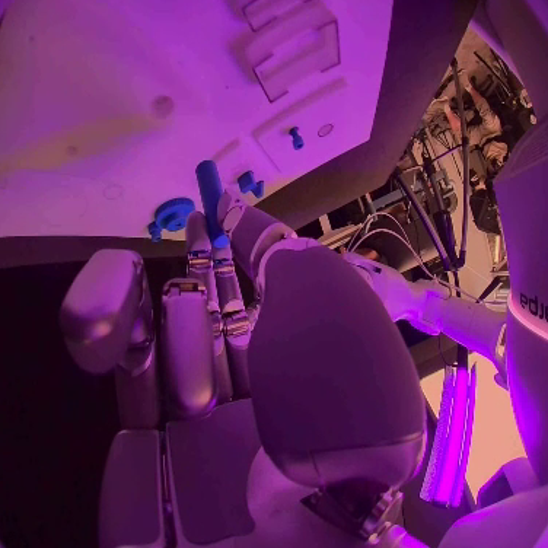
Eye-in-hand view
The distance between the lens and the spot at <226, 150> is 206 millimeters.
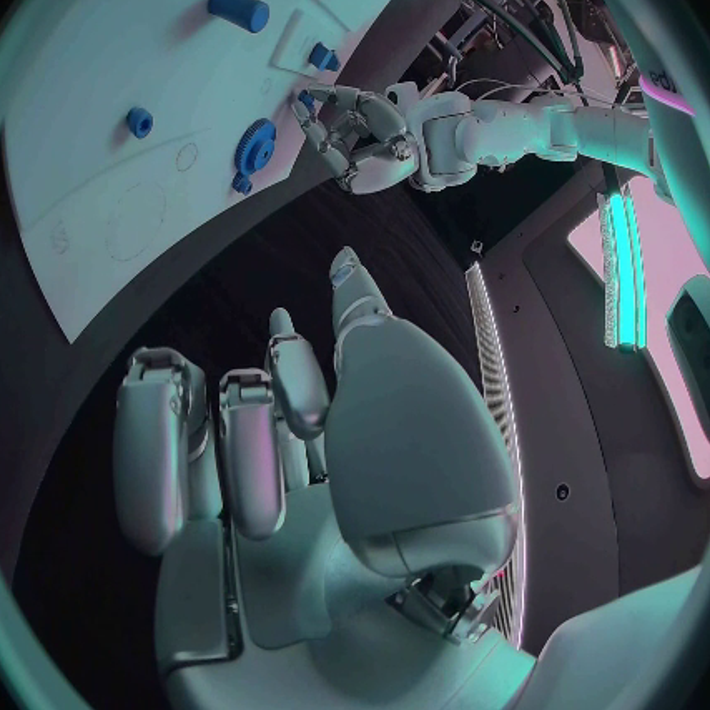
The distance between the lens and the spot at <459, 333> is 2217 millimeters.
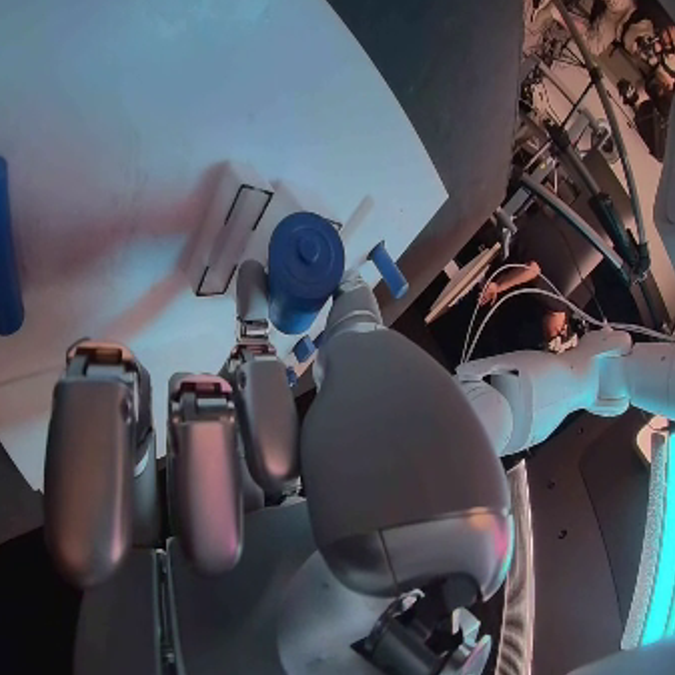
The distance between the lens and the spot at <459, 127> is 197 millimeters.
